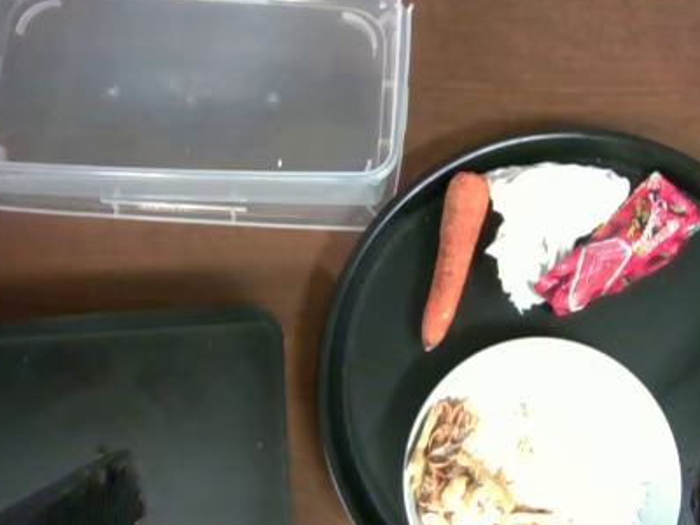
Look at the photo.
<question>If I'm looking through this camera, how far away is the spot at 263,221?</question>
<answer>About 42.9 centimeters</answer>
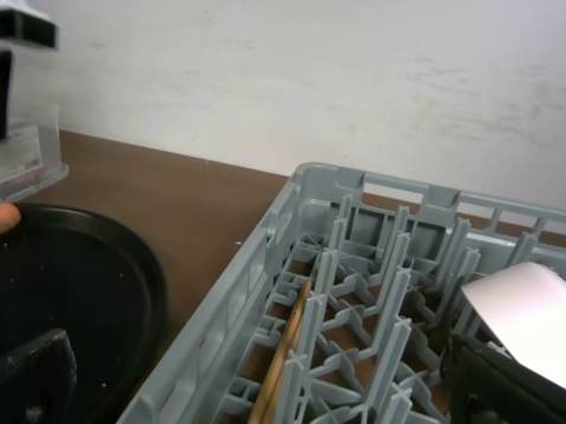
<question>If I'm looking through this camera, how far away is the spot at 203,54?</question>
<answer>About 60.3 centimeters</answer>
